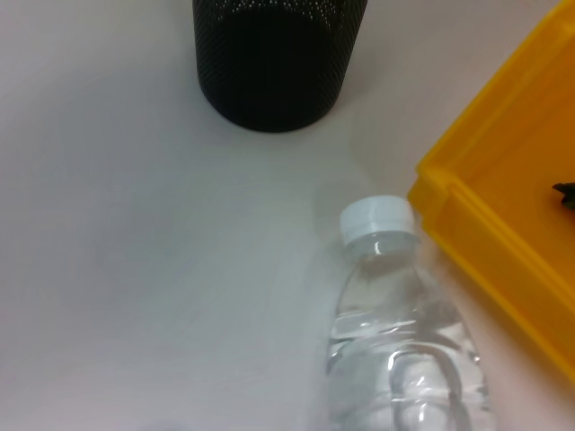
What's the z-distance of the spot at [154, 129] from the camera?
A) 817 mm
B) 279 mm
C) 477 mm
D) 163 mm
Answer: B) 279 mm
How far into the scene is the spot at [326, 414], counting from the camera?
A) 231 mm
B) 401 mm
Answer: A) 231 mm
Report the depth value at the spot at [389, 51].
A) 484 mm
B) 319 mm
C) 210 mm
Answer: B) 319 mm
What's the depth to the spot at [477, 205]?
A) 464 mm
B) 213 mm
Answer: B) 213 mm
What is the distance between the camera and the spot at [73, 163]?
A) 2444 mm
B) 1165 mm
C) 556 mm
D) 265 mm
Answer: D) 265 mm
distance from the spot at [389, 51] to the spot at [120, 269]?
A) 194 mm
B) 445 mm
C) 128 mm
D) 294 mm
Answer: A) 194 mm
